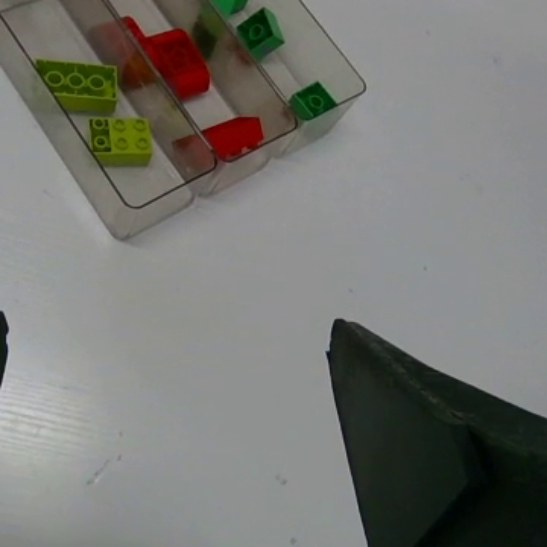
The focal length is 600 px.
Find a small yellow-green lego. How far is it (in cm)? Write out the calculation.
Pixel: (119, 139)
Edge pixels: (120, 119), (120, 166)
Span in pixels = 166 - 119 = 47 px
True span ≈ 3.6 cm
Depth = focal length · true span / span in pixels = 600 · 3.6 / 47 = 46.0 cm
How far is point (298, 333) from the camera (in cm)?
46.1
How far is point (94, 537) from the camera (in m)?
0.377
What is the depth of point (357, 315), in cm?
48.0
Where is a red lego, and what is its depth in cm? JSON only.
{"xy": [234, 135], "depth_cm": 47.1}
